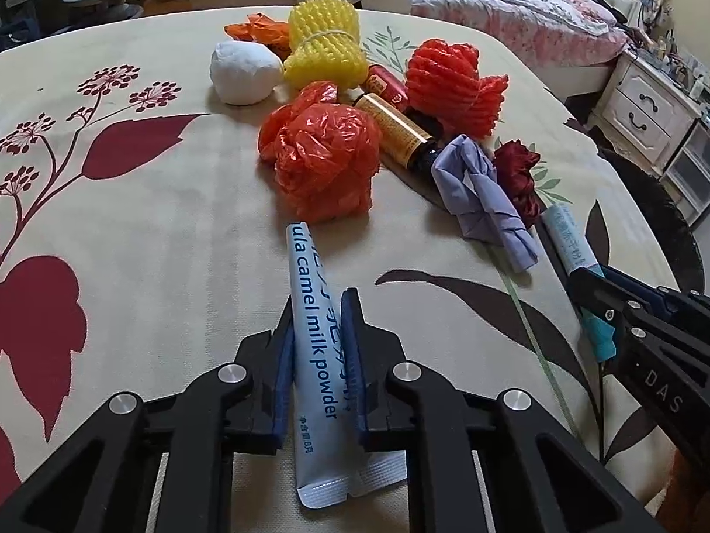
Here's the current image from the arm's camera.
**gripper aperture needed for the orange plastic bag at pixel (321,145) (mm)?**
50mm

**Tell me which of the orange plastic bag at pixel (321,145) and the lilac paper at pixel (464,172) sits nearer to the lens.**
the orange plastic bag

